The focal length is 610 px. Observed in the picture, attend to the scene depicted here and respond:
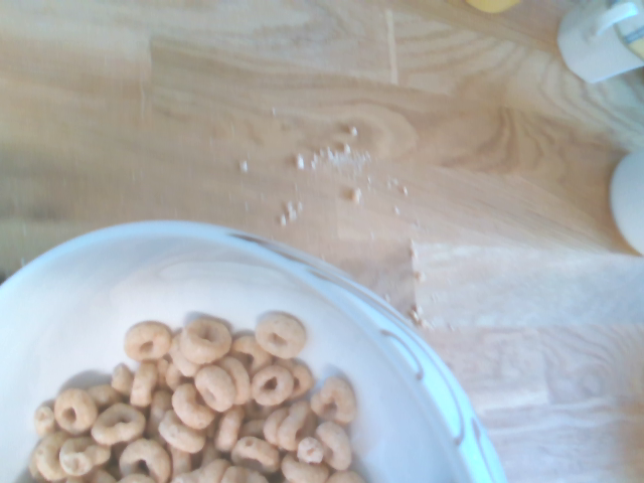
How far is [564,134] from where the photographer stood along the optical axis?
444mm

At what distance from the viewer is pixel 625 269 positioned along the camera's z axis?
0.448m

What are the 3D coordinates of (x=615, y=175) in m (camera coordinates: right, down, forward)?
(0.215, -0.045, 0.454)

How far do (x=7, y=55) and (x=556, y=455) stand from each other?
0.369 meters

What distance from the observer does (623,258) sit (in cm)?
45.0

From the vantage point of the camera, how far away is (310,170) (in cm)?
33.1

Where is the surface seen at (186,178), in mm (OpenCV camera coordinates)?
(-66, -28, 294)

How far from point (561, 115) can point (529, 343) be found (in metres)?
0.173

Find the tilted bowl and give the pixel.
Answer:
[333,333]

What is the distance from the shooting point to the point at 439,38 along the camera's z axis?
0.402 metres

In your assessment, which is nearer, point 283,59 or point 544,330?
point 283,59

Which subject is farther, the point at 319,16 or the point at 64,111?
the point at 319,16

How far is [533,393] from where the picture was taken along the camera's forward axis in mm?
379

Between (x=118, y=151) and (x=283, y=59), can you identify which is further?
(x=283, y=59)

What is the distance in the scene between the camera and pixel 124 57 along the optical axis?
0.292 metres

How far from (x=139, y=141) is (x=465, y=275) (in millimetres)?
204

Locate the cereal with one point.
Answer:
[205, 399]

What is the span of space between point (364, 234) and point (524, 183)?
0.139m

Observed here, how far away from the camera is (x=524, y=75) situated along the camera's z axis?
43.6 centimetres
